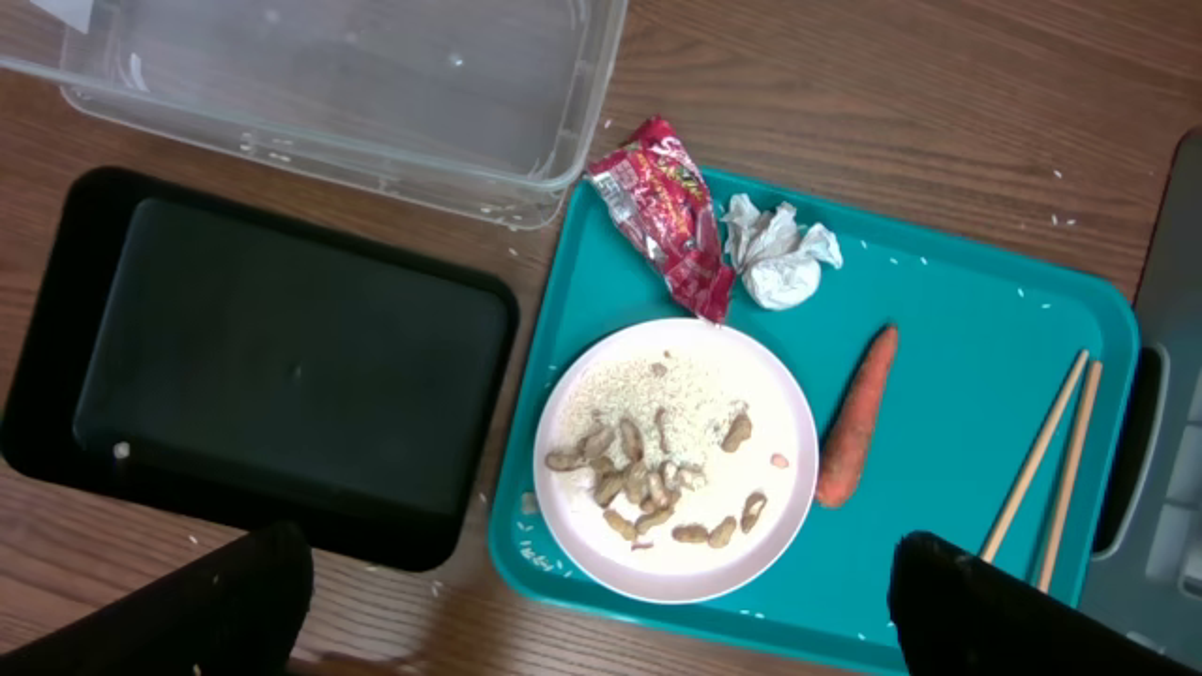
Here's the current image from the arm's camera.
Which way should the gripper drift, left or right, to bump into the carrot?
right
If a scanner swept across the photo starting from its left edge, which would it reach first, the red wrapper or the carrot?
the red wrapper
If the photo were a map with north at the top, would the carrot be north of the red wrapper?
no
